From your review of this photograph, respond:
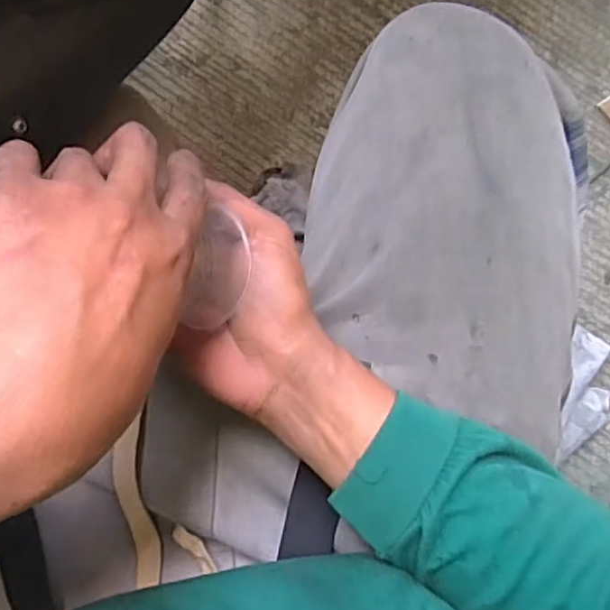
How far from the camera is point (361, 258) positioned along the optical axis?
0.40m

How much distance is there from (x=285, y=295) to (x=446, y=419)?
0.350 ft

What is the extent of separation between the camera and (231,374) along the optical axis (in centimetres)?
33.4

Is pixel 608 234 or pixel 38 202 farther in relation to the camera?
pixel 608 234

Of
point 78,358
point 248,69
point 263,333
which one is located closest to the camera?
point 78,358

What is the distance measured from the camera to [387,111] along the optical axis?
385 millimetres

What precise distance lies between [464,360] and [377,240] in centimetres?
8.7

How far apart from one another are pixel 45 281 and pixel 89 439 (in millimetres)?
52

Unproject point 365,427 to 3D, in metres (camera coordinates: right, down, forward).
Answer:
(0.031, 0.062, 0.328)

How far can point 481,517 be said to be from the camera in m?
0.32

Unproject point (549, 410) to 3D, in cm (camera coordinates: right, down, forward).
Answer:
(15.1, 6.5, 40.0)

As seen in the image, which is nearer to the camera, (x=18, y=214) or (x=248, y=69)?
(x=18, y=214)

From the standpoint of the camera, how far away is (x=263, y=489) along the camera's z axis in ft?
1.31

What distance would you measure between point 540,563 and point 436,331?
12.9cm

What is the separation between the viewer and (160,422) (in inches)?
16.10

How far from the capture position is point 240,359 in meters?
0.33

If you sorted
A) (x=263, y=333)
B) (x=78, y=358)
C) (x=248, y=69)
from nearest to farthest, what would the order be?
1. (x=78, y=358)
2. (x=263, y=333)
3. (x=248, y=69)

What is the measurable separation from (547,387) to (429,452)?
11.5 centimetres

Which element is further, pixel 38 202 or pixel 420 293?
pixel 420 293

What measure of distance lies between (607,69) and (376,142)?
0.62 metres

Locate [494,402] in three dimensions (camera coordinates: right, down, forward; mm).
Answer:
(109, 55, 372)

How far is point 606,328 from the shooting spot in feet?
2.72

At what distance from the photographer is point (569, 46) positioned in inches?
33.03
